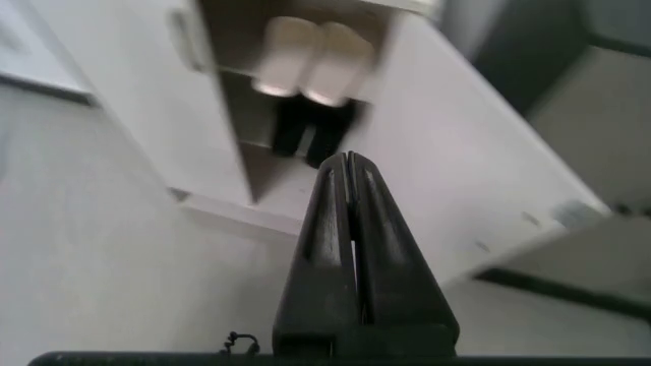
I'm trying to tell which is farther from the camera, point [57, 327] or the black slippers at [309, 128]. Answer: Point [57, 327] is deeper.
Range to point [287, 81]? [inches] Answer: Roughly 23.8 inches from the viewpoint.
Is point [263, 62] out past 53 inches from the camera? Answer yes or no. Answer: No.
